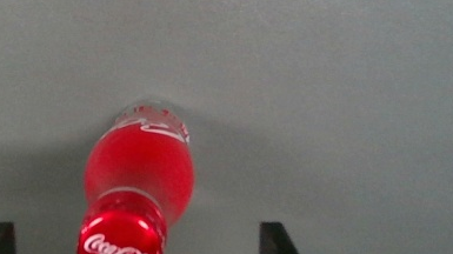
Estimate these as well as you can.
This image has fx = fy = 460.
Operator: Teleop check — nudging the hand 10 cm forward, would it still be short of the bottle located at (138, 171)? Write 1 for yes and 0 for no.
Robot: 0
